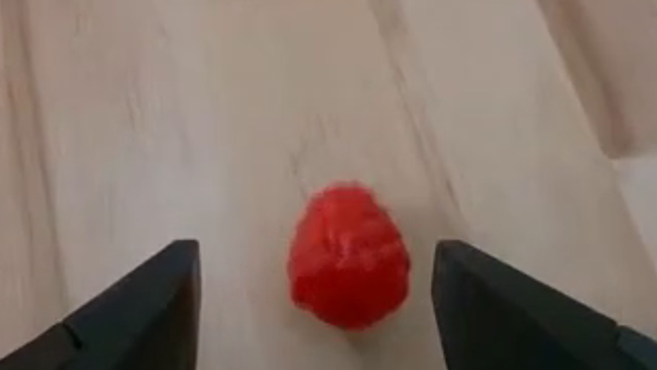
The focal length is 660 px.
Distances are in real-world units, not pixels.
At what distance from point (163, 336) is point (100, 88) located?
0.264 ft

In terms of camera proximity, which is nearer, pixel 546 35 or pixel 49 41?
pixel 49 41

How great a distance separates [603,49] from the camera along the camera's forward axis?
0.17 m

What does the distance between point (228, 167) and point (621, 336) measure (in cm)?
8.6

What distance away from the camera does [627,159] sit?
0.524 feet

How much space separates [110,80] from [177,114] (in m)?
0.02

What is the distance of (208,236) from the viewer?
0.13 m

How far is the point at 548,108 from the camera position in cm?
16.1

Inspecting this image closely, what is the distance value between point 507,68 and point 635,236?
0.158 ft

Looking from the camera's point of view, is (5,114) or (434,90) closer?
(5,114)

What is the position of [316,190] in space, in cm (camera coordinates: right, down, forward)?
(-0.3, 0.1, 14.2)

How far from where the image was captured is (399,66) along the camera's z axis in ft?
0.52

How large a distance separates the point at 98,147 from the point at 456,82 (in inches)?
3.31

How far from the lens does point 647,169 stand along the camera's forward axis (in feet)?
0.52

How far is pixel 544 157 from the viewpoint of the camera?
0.511ft

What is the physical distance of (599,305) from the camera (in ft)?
0.47

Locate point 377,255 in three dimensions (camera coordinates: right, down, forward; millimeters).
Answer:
(8, 12, 120)

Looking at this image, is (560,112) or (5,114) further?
(560,112)

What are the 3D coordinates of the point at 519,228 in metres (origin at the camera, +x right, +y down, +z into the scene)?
(0.041, 0.009, 0.148)

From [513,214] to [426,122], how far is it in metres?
0.03

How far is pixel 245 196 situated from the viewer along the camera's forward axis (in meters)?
0.14
